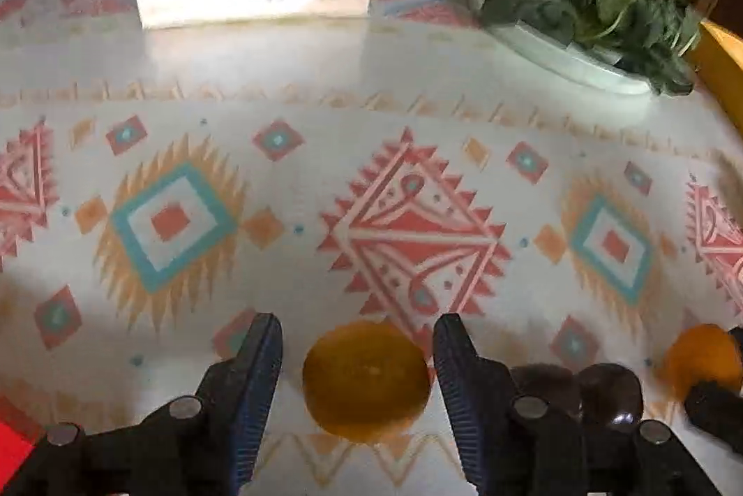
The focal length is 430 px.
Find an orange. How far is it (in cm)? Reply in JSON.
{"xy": [365, 382], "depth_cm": 9.6}
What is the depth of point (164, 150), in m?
0.167
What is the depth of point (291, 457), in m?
0.106
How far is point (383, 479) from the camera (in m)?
0.105
